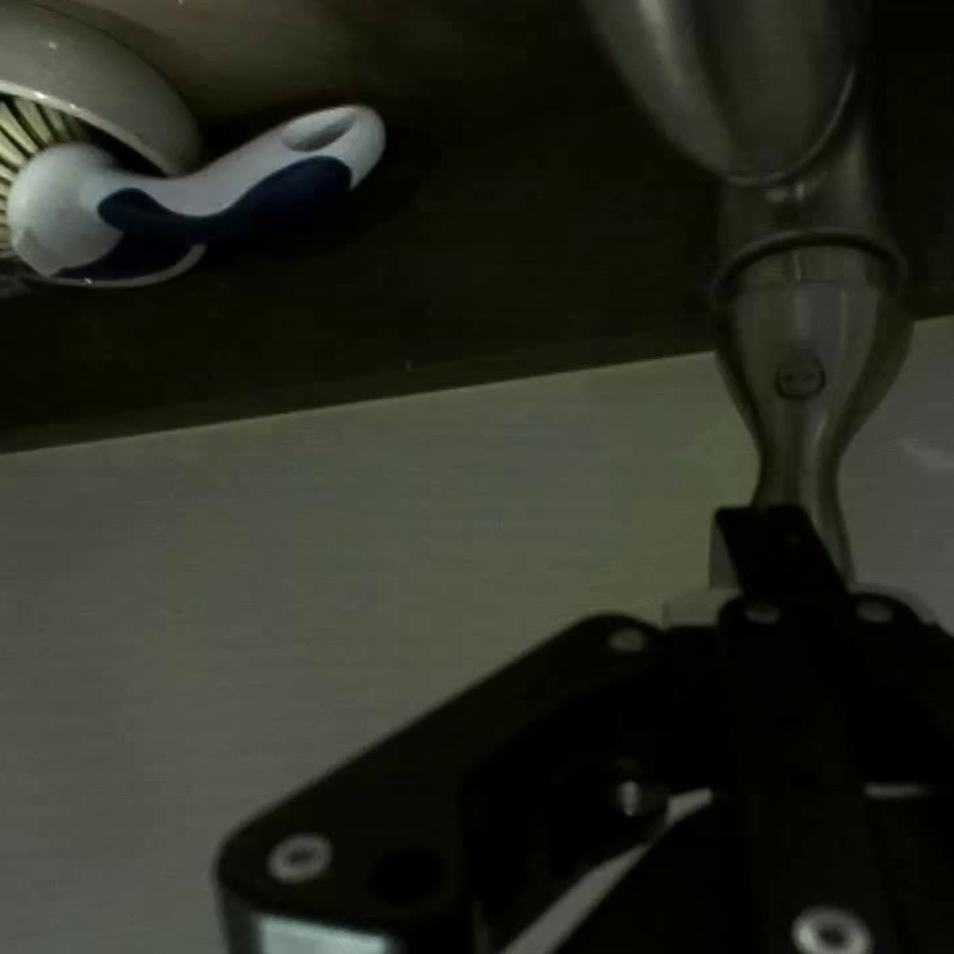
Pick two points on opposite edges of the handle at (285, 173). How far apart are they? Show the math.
True size ≈ 10.6 cm
Opposite edges: (108, 222), (384, 146)
Size in the image = √((384 − 108)² + (222 − 146)²) = 286 px
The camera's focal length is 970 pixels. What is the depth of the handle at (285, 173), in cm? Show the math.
Distance = focal length × true size / size in the image = 970 × 10.6 / 286 = 36.0 cm
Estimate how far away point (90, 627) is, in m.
0.421
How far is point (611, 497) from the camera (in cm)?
36.7
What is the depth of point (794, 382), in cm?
22.0
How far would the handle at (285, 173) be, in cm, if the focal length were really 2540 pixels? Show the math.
Distance = focal length × true size / size in the image = 2540 × 10.6 / 286 = 94.1 cm
